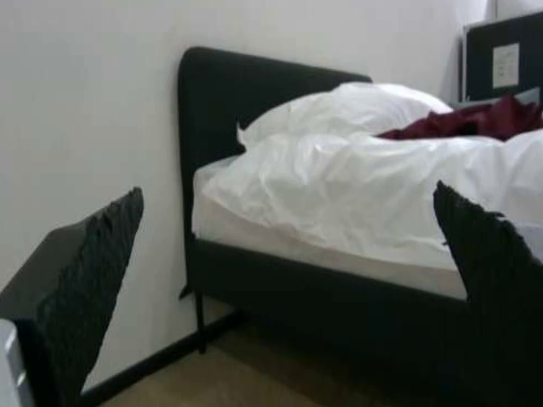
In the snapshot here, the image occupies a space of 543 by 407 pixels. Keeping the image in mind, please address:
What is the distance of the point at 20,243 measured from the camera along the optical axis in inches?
34.49

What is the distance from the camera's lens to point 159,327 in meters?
1.180

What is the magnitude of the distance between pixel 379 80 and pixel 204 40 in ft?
4.432

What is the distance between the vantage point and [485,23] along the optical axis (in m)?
3.305

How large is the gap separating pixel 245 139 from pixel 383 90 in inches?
19.89

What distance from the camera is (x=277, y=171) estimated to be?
957 mm

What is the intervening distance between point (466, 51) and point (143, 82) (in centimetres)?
329.8

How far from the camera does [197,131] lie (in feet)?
4.004

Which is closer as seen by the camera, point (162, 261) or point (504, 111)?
point (504, 111)

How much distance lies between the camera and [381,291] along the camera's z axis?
759mm

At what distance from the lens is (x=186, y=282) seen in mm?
1259

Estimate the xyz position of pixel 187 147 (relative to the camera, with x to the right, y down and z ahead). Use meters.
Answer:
(-0.284, -0.142, 1.206)

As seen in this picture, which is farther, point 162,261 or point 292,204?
point 162,261

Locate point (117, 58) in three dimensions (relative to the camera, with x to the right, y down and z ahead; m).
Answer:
(-0.450, -0.319, 1.032)

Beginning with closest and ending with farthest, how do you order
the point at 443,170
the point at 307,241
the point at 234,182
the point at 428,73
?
1. the point at 443,170
2. the point at 307,241
3. the point at 234,182
4. the point at 428,73

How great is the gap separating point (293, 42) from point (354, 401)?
45.04 inches

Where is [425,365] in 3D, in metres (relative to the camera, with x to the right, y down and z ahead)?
(0.309, 0.244, 0.727)

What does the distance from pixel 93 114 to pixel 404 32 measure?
2.188 meters

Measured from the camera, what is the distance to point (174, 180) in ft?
3.943

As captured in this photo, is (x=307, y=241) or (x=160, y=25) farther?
(x=160, y=25)

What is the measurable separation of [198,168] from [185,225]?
157 millimetres

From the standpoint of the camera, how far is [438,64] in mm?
3023

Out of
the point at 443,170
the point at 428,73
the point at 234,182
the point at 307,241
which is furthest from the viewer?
the point at 428,73
